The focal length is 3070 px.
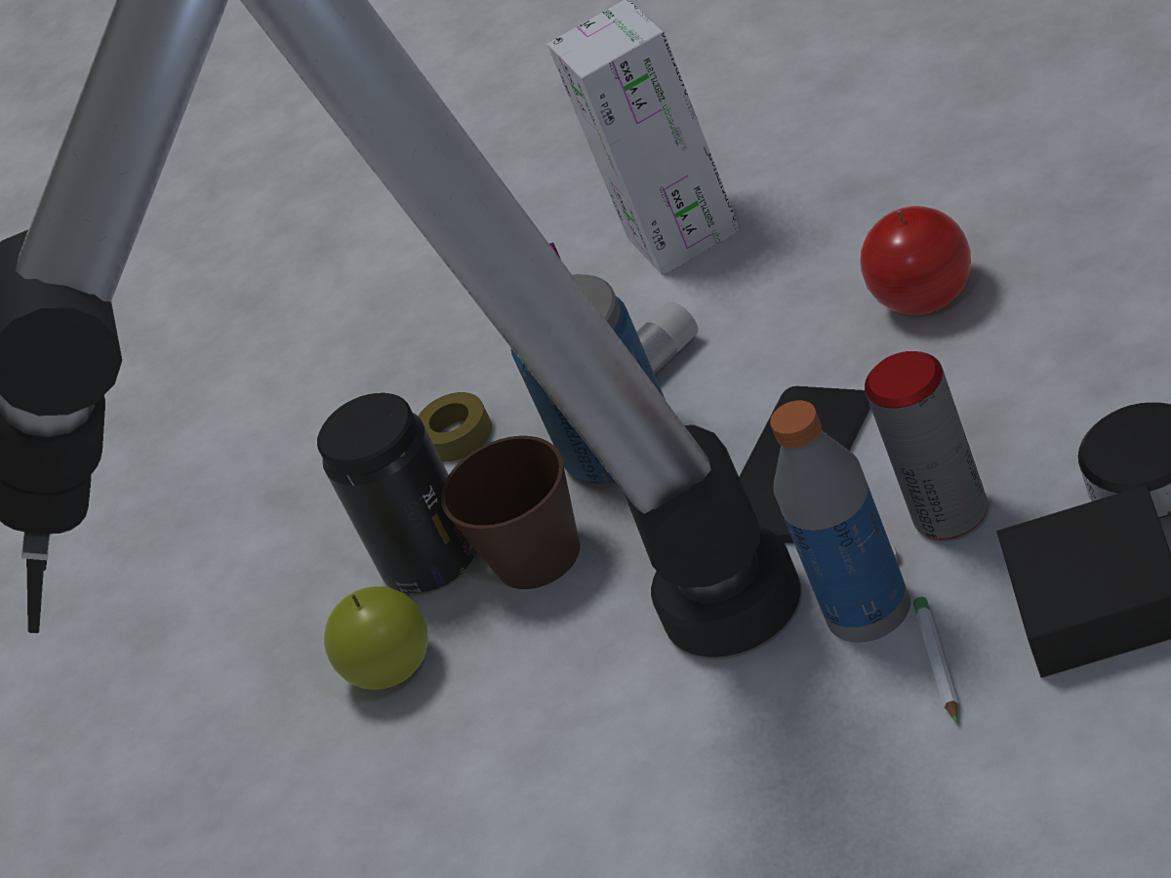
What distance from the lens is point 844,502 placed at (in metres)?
1.968

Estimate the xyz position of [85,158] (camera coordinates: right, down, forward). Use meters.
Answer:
(-0.278, -0.156, 1.711)

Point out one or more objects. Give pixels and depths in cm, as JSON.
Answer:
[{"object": "jar", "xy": [393, 492], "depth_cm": 215.5}]

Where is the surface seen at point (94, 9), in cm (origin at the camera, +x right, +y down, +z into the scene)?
(-48.0, -42.0, 300.3)

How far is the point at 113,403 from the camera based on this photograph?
2520mm

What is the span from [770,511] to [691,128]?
13.63 inches

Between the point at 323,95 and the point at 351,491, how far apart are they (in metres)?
0.449

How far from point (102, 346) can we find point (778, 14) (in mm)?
1031

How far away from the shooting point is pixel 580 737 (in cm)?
206.9

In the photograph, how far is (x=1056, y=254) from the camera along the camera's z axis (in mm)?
2268

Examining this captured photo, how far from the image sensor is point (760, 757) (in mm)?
2002

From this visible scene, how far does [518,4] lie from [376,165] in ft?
3.195

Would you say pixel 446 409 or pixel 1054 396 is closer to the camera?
pixel 1054 396

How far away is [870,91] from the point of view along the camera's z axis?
248.9cm

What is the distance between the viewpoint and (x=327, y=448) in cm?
215.8

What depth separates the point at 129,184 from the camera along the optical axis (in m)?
1.717

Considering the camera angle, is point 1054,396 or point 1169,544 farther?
point 1054,396

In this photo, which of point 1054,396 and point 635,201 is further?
point 635,201
